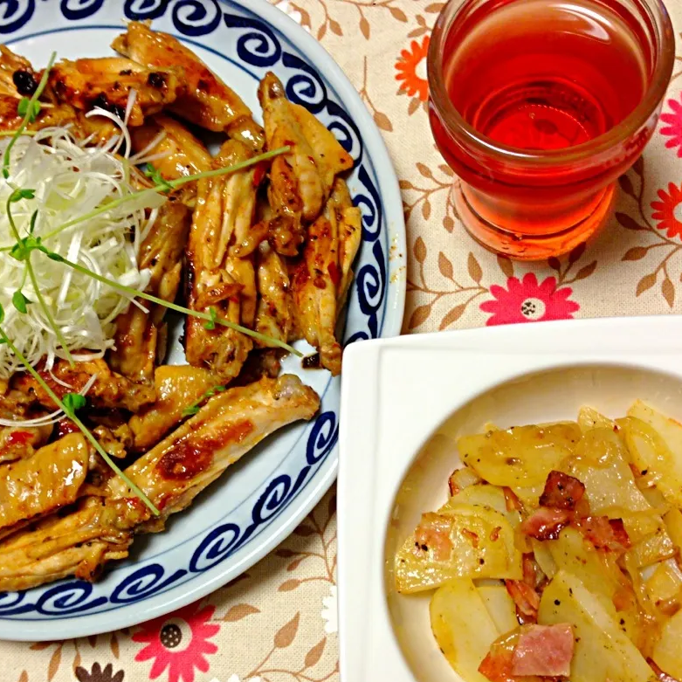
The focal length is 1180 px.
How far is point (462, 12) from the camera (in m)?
0.458
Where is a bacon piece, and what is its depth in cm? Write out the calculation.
Location: (543, 651)
Endpoints: (511, 665), (574, 637)
Apparent size = sqrt((574 - 511)^2 + (665 - 637)^2) = 69 px
True size ≈ 2.4 cm
Depth = focal length * true size / apparent size = 1180 * 2.4 / 69 = 41.0 cm
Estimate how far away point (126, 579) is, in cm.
50.1
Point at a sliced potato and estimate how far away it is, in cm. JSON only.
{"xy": [471, 647], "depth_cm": 41.7}
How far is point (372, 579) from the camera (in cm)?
40.8
